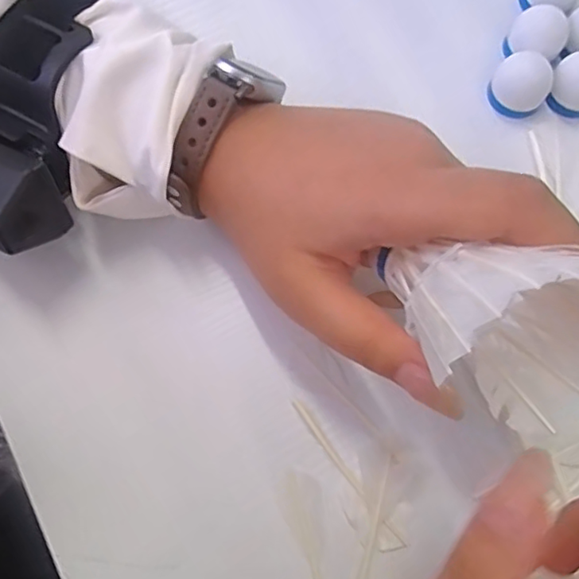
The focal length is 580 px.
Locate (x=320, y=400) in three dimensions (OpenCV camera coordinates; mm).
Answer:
(13, 47, 243)

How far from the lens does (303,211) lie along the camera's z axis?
0.194 metres

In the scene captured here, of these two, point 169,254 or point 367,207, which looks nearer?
point 367,207

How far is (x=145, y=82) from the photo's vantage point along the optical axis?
21.0 cm

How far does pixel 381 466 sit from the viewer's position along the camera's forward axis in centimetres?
23.5

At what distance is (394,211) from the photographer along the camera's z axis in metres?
0.176

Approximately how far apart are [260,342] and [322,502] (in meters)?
0.070

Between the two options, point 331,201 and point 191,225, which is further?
point 191,225

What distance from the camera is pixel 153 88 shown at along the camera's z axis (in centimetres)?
21.0

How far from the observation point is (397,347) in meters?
0.184

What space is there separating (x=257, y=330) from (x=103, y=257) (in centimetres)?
7.6

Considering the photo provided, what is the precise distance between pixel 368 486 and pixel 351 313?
8.4cm

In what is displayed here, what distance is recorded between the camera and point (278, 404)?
0.245 metres

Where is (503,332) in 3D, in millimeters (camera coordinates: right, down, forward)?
(71, 14, 192)

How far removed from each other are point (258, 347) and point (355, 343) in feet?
0.236

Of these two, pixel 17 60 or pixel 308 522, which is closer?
pixel 17 60

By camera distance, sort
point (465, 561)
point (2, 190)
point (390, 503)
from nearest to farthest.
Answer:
point (465, 561), point (2, 190), point (390, 503)

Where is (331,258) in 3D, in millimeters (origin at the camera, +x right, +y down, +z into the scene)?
(15, -11, 201)

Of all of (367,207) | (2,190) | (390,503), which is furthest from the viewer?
(390,503)

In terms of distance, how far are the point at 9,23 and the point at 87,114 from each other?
4.4 centimetres

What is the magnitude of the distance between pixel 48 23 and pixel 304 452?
19.1 centimetres

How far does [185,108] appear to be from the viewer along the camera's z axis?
211 mm

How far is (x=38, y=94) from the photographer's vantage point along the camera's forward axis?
213 mm
